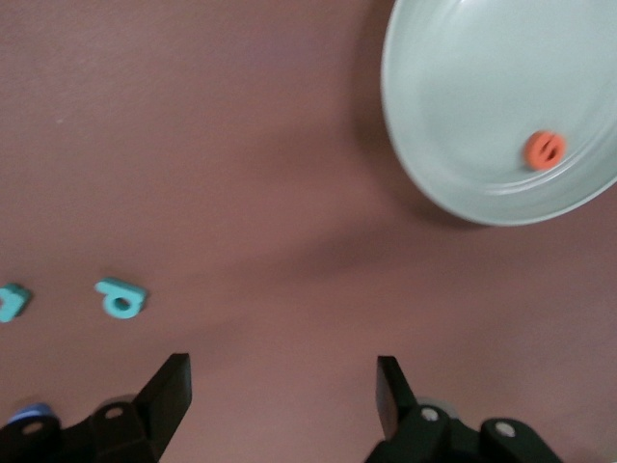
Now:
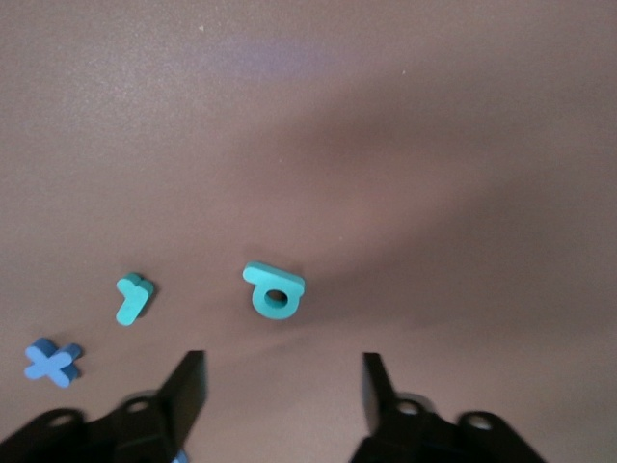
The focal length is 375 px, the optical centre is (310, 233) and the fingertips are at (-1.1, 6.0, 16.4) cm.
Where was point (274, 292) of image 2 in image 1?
[120, 299]
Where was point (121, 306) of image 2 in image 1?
[2, 307]
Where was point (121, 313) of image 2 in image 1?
[2, 313]
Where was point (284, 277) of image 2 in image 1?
[129, 289]
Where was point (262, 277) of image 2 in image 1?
[112, 288]
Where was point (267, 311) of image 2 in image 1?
[114, 312]
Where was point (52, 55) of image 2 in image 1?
out of view
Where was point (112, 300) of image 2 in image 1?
out of view
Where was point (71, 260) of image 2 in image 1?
out of view
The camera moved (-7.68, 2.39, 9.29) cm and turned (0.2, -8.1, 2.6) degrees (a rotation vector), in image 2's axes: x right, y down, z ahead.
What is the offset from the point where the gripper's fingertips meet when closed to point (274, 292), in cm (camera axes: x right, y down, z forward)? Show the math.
In image 1: (120, 299)
Lens distortion: small
Without the rotation = (120, 299) rotated by (-0.2, 8.1, -2.6) degrees = (185, 303)
Shift in x = 185 - 274 = -89 px
Pixels from centre = 185 - 310 = -125 px
Depth = (focal length * move right - pixels from centre * move ahead) / shift = (375 * (-7.68) - (-125) * 9.29) / (-89) = (-2880 - (-1161.25)) / (-89) = -1718.75 / (-89) = 19.3 cm
Right of the camera = (x - centre x) * depth / focal length = (274 - 310) * 19.3 / 375 = -1.9 cm
Down from the camera = (y - centre y) * depth / focal length = (292 - 233) * 19.3 / 375 = 3.0 cm
Offset = (right, down, depth) - fingertips = (-1.9, 3.0, 19.3) - (-1.1, 6.0, 16.4) = (-0.8, -3.0, 2.9) cm
Between the fingers? no
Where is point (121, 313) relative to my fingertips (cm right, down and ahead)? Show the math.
In image 1: (2, 313)
Lens distortion: small, but the point shifts too little to triangulate reliably
Estimated depth: about 19.0 cm
Right of the camera = (x - centre x) * depth / focal length = (121 - 310) * 19.0 / 375 = -9.6 cm
Down from the camera = (y - centre y) * depth / focal length = (313 - 233) * 19.0 / 375 = 4.1 cm
Offset = (right, down, depth) - fingertips = (-9.6, 4.1, 19.0) - (-1.1, 6.0, 16.4) = (-8.5, -1.9, 2.6) cm
Between the fingers? no
